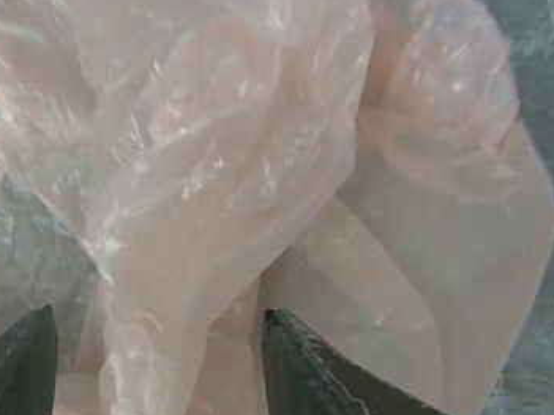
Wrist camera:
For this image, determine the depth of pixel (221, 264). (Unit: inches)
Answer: 6.6 inches
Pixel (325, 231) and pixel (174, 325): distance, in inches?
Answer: 2.8 inches
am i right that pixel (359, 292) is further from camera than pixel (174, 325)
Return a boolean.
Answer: True
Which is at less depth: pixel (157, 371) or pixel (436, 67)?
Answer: Pixel (157, 371)
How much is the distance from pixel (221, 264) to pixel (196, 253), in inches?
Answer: 0.3 inches
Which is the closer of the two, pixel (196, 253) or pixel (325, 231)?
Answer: Pixel (196, 253)
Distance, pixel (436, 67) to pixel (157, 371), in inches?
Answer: 5.1 inches
